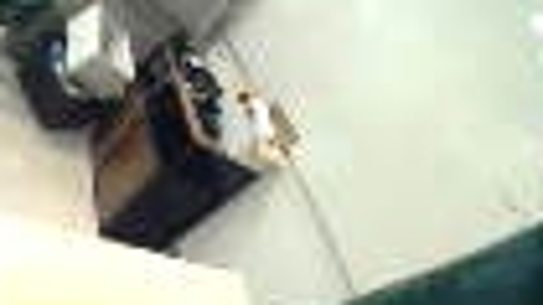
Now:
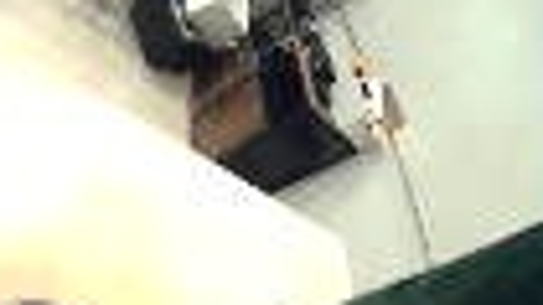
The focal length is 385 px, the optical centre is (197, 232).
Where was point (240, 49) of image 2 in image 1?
[127, 96]
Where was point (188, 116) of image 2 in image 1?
[90, 170]
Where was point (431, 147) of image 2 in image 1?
[328, 158]
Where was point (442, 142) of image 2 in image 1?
[338, 152]
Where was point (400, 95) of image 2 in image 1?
[289, 113]
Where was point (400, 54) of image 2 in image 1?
[283, 72]
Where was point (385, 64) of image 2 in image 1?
[269, 85]
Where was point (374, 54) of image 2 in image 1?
[259, 77]
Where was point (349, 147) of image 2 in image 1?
[246, 173]
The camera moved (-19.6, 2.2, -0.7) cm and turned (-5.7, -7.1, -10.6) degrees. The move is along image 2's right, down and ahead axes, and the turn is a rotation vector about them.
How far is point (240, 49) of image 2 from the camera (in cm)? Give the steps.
In image 1: (127, 96)
Lens distortion: too large to triangulate
Depth ~ 197.7 cm
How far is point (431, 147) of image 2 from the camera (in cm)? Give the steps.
In image 1: (328, 158)
Lens distortion: too large to triangulate
Depth ~ 145.9 cm
